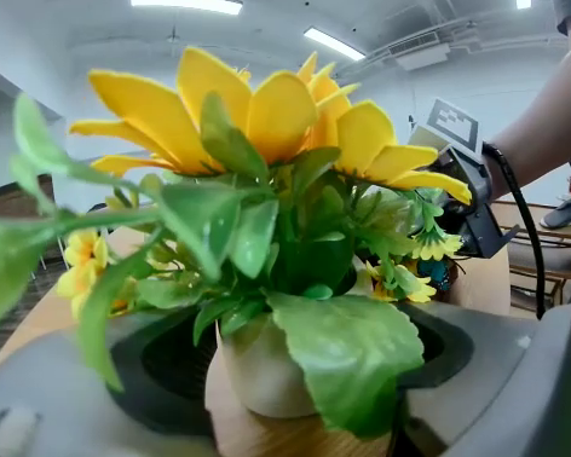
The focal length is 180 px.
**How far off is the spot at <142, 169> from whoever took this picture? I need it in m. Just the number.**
2.37

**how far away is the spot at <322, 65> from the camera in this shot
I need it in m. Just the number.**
2.91

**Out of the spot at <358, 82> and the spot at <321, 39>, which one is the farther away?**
spot at <358, 82>

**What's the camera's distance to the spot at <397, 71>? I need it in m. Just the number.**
2.60

